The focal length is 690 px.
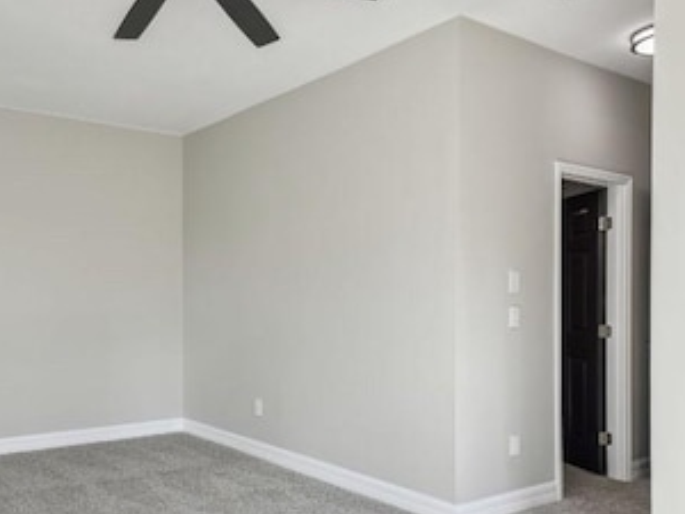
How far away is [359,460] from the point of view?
4250mm

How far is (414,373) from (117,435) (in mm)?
2837

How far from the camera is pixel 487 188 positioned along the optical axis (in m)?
3.93

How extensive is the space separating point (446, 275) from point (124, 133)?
3264 millimetres

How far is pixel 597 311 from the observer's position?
4838 millimetres

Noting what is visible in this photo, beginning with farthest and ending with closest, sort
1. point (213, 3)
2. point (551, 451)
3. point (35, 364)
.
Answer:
point (35, 364)
point (551, 451)
point (213, 3)

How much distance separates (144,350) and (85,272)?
847 millimetres

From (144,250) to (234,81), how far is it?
1834 mm

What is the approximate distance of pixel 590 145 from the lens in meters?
4.54

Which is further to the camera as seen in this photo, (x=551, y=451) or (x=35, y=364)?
(x=35, y=364)

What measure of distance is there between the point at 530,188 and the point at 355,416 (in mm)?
1706

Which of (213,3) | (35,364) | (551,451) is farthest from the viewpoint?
(35,364)

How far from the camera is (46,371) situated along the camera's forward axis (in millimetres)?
5147

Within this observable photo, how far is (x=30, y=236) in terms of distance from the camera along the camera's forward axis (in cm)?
513

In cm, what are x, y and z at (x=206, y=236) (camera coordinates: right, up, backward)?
(-116, 17, -571)

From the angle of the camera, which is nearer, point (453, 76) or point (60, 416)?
point (453, 76)

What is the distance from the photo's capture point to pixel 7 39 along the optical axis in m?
3.82

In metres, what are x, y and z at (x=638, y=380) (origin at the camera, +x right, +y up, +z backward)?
(1.93, -0.83, -4.85)

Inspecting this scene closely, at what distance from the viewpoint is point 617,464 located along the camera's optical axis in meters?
4.71

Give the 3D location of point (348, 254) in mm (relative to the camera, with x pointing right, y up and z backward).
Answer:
(15, 7, -4418)

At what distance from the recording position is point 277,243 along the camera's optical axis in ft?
16.3

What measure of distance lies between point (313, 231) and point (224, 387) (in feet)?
5.30

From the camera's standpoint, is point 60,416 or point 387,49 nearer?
point 387,49
